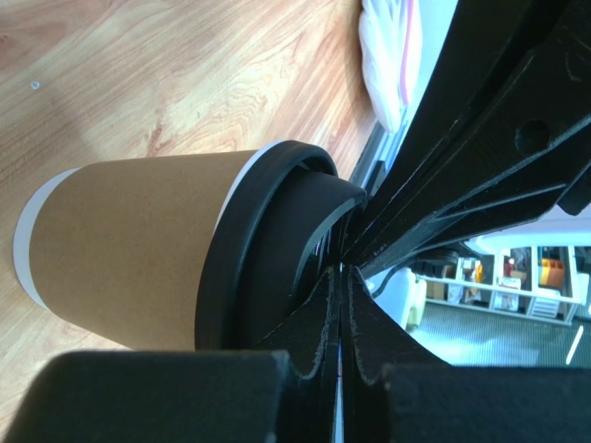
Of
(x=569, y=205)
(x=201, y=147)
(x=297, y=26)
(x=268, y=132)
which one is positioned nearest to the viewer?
(x=569, y=205)

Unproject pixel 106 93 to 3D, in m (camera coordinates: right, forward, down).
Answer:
(-0.078, 0.185, -0.054)

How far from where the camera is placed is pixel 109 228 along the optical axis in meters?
0.134

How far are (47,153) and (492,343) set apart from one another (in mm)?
4484

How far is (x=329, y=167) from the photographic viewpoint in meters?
0.154

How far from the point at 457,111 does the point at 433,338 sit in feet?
14.535

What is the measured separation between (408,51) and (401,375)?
1.636 ft

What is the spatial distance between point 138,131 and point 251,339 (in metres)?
0.130

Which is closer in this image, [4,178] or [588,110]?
[588,110]

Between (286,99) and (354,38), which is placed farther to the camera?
(354,38)

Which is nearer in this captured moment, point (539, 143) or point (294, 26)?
point (539, 143)

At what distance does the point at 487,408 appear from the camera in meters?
0.029

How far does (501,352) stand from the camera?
389.1cm

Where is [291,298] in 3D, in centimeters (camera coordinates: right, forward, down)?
(-0.1, 11.1, 2.0)

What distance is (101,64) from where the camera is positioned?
0.181 metres

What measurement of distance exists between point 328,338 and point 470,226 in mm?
97

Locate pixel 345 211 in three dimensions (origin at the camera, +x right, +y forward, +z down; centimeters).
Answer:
(1.6, 12.9, -0.3)

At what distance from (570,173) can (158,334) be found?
136 millimetres

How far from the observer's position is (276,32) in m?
0.308

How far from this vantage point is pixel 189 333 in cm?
11.8

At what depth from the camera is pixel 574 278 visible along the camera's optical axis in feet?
13.220

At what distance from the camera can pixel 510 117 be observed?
103 millimetres

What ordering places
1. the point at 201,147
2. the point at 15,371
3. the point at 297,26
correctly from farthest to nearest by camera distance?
the point at 297,26
the point at 201,147
the point at 15,371
